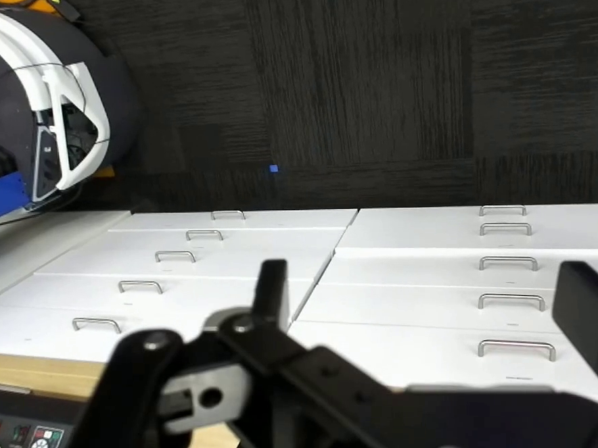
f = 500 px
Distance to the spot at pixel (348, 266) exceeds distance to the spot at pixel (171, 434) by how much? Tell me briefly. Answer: 1001 mm.
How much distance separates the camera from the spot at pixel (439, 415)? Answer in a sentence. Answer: The camera is 82 mm from the spot at pixel (439, 415).
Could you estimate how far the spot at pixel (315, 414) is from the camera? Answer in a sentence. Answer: The camera is 85 mm from the spot at pixel (315, 414).
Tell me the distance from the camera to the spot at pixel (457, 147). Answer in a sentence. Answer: Its depth is about 1394 mm.
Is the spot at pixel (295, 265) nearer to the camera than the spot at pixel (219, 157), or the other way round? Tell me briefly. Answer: The spot at pixel (295, 265), I think.
